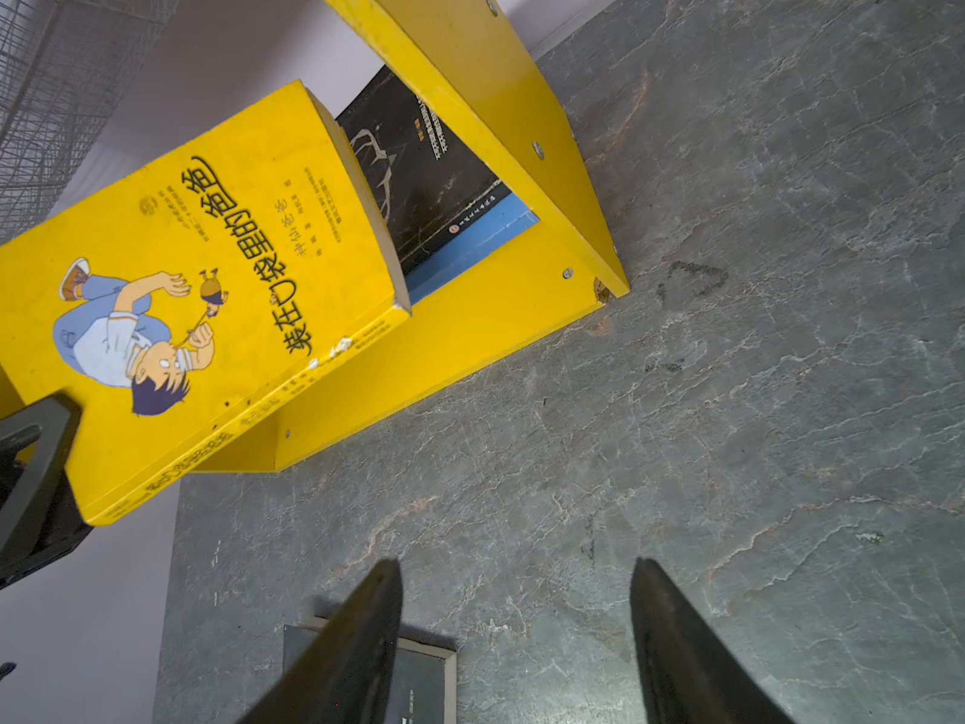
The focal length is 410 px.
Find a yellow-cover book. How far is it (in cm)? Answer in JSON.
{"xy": [187, 296], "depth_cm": 21.9}
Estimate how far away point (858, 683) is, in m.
0.22
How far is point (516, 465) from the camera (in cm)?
35.6
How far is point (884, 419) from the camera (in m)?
0.23
